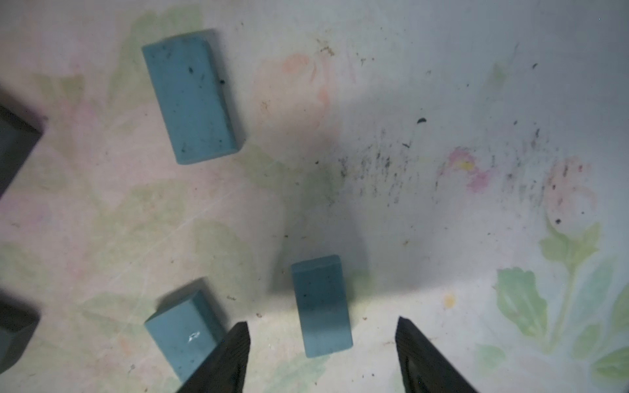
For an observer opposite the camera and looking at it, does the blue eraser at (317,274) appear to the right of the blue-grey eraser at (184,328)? no
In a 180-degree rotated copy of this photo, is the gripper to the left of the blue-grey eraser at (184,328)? yes
